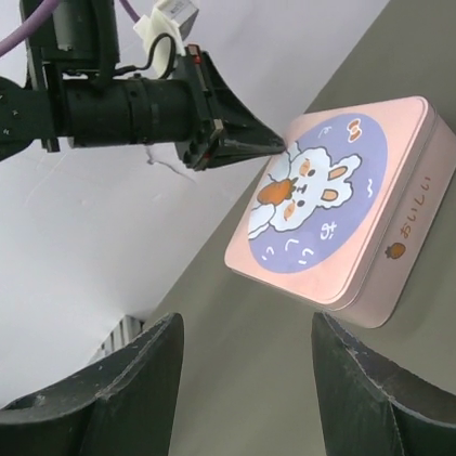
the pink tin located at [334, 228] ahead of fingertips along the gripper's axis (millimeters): 160
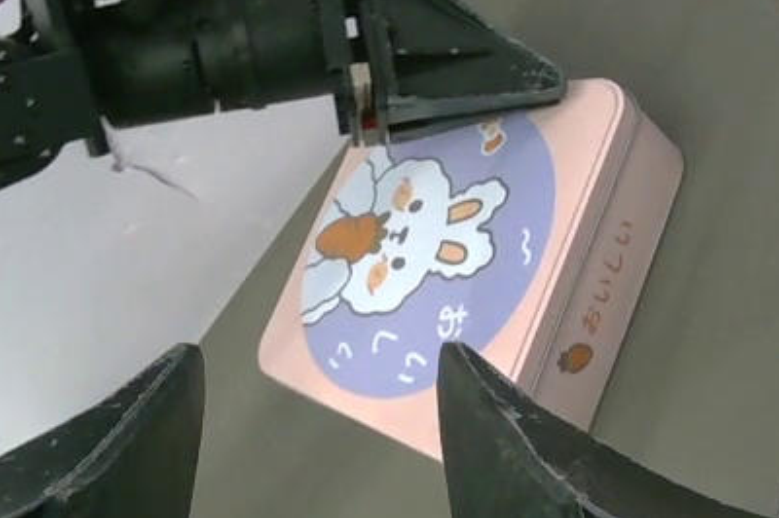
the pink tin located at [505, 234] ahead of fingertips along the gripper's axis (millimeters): 142
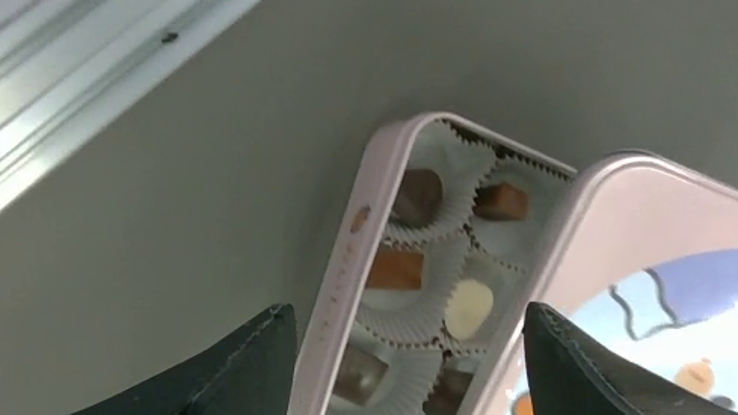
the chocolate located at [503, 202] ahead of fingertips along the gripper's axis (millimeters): 144
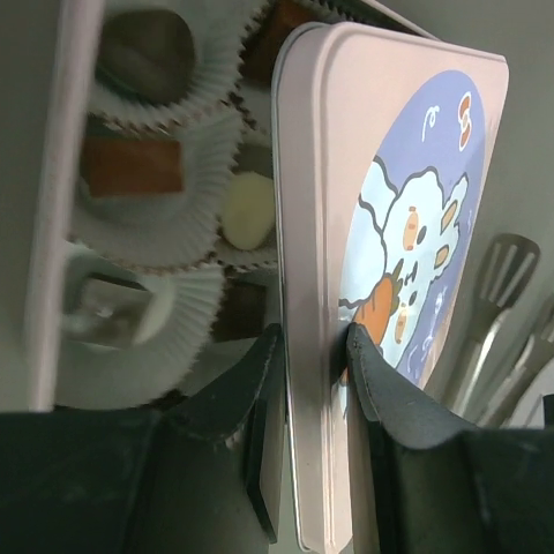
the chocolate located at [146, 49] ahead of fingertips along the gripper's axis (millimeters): 92
